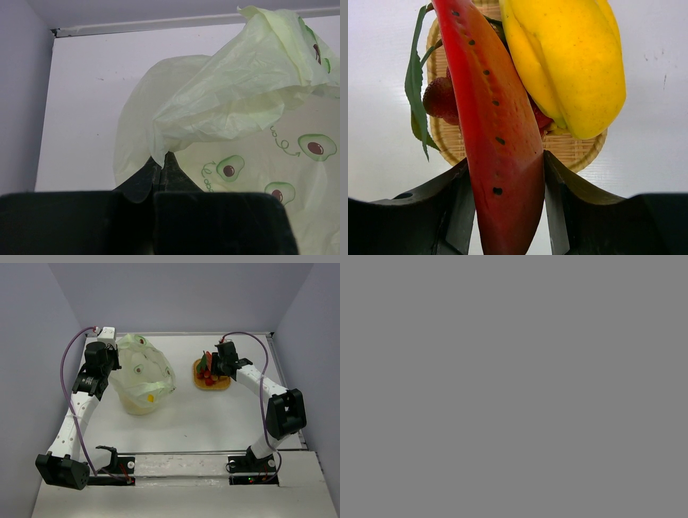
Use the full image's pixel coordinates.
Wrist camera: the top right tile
distance the surface at column 371, row 188 to the yellow ridged fruit near column 566, row 58 (m) = 0.292
proximity winner the yellow ridged fruit near column 566, row 58 vs the surface at column 553, row 239 = surface at column 553, row 239
the surface at column 629, row 113 camera distance (m) = 0.242
lens-to-surface at column 557, row 242 distance (m) = 0.090
depth to the surface at column 667, row 179 (m) = 0.249
the surface at column 484, row 97 depth (from camera) (m) = 0.098
the surface at column 371, row 188 camera depth (m) = 0.272
